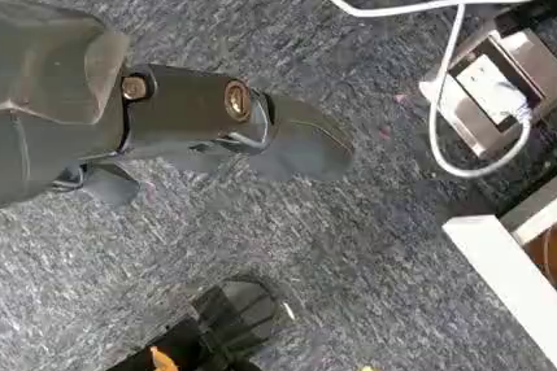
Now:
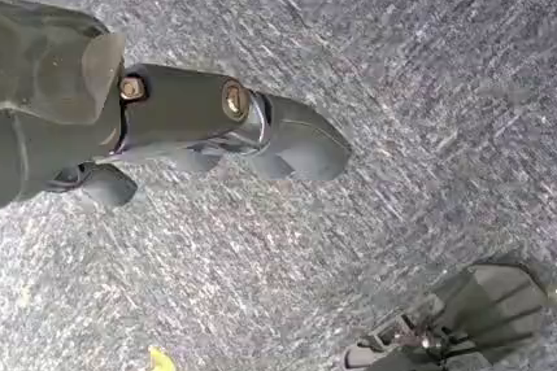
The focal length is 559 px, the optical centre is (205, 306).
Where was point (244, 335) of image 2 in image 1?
[17, 355]
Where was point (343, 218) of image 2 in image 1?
[114, 241]
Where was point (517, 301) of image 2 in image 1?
[256, 312]
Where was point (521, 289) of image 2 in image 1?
[259, 302]
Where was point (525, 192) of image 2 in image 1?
[259, 222]
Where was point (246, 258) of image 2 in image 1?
[20, 278]
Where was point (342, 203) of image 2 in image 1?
[112, 226]
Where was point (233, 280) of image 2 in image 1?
[6, 300]
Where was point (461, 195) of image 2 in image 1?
[212, 223]
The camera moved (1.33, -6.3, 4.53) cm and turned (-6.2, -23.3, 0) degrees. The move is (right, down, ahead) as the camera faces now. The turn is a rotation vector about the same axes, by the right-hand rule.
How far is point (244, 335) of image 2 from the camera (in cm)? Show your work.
Match in image 1: (17, 355)
Lens distortion: small
Without the rotation = (17, 355) rotated by (6.2, 23.3, 0) degrees = (252, 293)
Shift in y = 293 − 335 = -42 px
Pixels from centre = 293 − 306 = -13 px
Depth = (focal length × move down − pixels from centre × move ahead) ÷ shift = (559 × (-6.3) − (-13) × 4.53) ÷ (-42) = (-3521.7 − (-58.89)) ÷ (-42) = -3462.81 ÷ (-42) = 82.4 cm
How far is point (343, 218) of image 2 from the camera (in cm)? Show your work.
Match in image 1: (114, 241)
Lens distortion: small
Without the rotation = (114, 241) rotated by (6.2, 23.3, 0) degrees = (346, 176)
Shift in y = 176 − 218 = -42 px
Pixels from centre = 176 − 306 = -130 px
Depth = (focal length × move down − pixels from centre × move ahead) ÷ shift = (559 × (-6.3) − (-130) × 4.53) ÷ (-42) = (-3521.7 − (-588.9)) ÷ (-42) = -2932.8 ÷ (-42) = 69.8 cm
